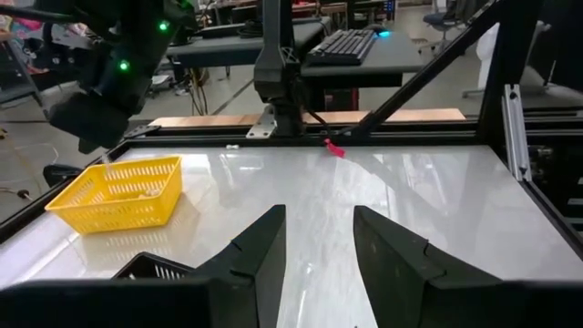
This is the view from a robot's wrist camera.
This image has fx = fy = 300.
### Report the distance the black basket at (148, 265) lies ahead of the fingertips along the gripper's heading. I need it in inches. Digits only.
5.6

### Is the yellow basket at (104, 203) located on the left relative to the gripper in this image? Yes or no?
yes

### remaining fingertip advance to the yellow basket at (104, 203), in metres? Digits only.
0.242

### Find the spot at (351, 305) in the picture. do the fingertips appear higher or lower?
higher

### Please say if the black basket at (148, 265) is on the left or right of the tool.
left

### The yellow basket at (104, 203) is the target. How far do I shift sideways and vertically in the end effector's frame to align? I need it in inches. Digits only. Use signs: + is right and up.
-10.1, -4.7

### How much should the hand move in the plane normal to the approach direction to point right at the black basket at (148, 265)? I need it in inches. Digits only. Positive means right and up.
-6.1, -5.4

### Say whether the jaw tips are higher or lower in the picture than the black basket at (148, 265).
higher

